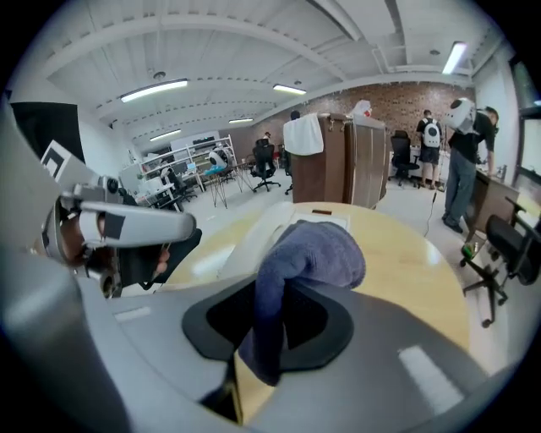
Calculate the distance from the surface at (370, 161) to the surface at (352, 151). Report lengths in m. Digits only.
0.342
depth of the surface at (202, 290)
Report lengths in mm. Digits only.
65
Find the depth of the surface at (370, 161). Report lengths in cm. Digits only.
91.2
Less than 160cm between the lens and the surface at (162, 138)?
no
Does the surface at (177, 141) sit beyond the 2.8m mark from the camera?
yes
